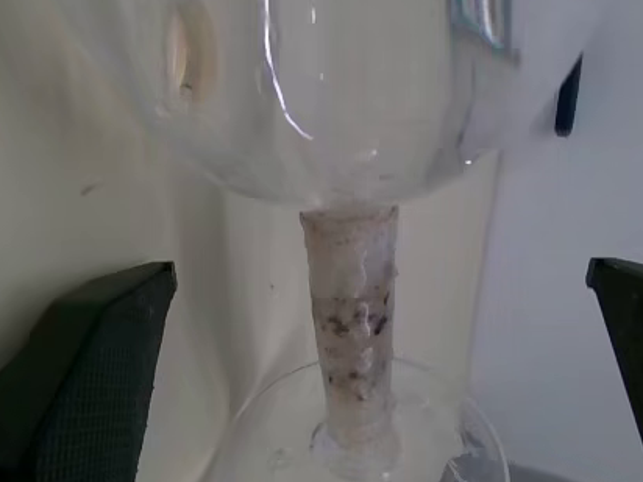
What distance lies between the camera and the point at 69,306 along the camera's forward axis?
0.247 ft

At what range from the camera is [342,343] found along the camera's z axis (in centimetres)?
11.6

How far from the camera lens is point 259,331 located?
16.3cm

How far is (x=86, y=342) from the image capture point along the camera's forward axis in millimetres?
68

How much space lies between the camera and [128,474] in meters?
0.079

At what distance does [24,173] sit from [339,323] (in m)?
0.058

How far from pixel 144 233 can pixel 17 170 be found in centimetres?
2.6

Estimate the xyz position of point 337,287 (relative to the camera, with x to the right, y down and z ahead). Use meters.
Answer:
(0.003, 0.008, 0.107)

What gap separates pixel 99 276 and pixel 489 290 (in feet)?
1.740

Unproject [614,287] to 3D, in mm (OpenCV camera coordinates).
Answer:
(46, 7, 97)

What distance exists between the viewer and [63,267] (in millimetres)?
90

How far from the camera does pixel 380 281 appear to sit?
113mm

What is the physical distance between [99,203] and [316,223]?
3.4 centimetres

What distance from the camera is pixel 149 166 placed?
3.96 inches

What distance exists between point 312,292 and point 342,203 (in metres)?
0.021

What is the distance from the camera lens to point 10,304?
3.30 inches

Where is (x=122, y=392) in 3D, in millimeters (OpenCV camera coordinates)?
(-25, 19, 77)
